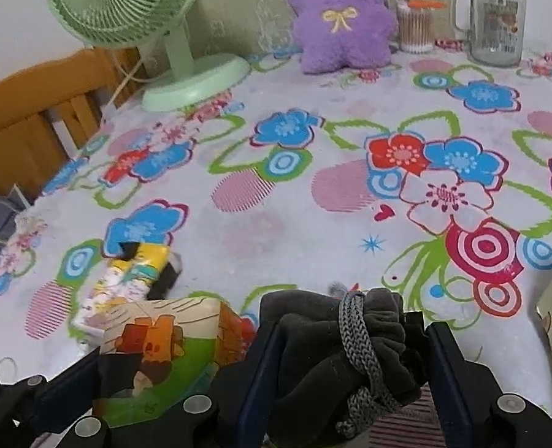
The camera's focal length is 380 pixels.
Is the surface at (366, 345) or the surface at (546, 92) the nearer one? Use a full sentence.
In this photo, of the surface at (366, 345) and the surface at (546, 92), the one closer to the camera is the surface at (366, 345).

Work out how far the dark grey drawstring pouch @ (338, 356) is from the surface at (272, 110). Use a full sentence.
In the real scene, the dark grey drawstring pouch @ (338, 356) and the surface at (272, 110) are separated by 0.359 meters, point to point.

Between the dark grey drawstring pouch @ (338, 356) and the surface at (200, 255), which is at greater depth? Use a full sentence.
Depth comparison of the dark grey drawstring pouch @ (338, 356) and the surface at (200, 255): the farther is the surface at (200, 255).

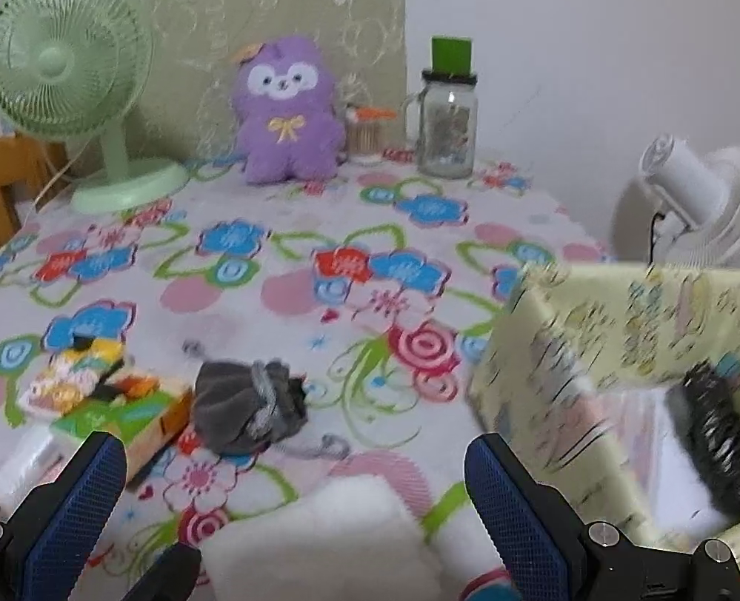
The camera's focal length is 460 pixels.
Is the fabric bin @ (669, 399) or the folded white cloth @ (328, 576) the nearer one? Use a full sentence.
In this photo, of the fabric bin @ (669, 399) and the folded white cloth @ (328, 576), the one closer to the camera is the folded white cloth.

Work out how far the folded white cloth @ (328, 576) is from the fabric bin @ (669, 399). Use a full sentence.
In the real scene, the folded white cloth @ (328, 576) and the fabric bin @ (669, 399) are separated by 0.244 meters, point to point.

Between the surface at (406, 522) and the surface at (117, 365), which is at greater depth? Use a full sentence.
Depth comparison of the surface at (406, 522) and the surface at (117, 365): the farther is the surface at (117, 365).

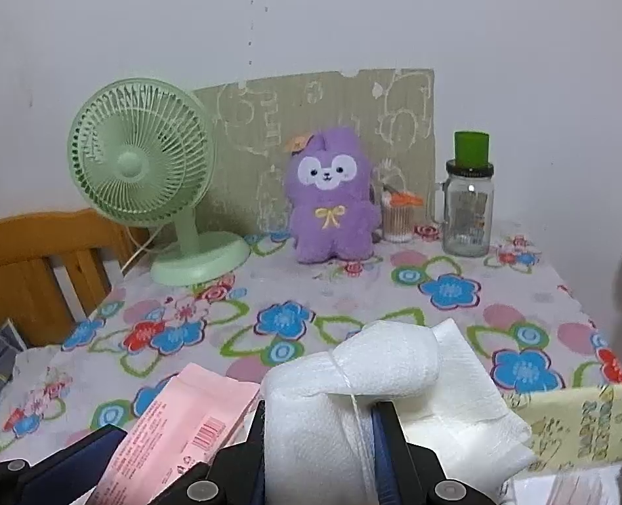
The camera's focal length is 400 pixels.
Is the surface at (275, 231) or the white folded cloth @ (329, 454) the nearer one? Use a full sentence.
In this photo, of the surface at (275, 231) and the white folded cloth @ (329, 454), the one closer to the camera is the white folded cloth @ (329, 454).

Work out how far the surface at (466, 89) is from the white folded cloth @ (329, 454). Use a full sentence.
In the real scene, the surface at (466, 89) and the white folded cloth @ (329, 454) are separated by 0.683 meters, point to point.

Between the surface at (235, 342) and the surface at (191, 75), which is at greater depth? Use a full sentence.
Depth comparison of the surface at (235, 342) and the surface at (191, 75): the farther is the surface at (191, 75).

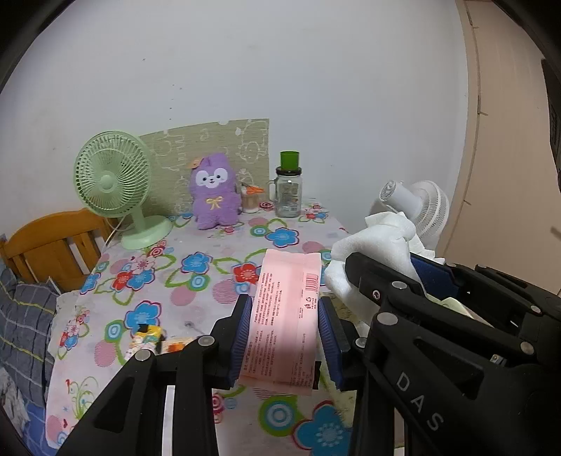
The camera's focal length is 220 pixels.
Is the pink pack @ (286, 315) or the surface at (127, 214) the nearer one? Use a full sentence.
In this photo, of the pink pack @ (286, 315) and the surface at (127, 214), the one closer to the camera is the pink pack @ (286, 315).

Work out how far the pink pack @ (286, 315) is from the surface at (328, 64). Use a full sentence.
In the real scene, the pink pack @ (286, 315) and the surface at (328, 64) are separated by 0.769 meters, point to point.

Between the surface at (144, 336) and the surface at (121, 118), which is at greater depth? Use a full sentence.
Depth comparison of the surface at (144, 336) and the surface at (121, 118): the farther is the surface at (121, 118).

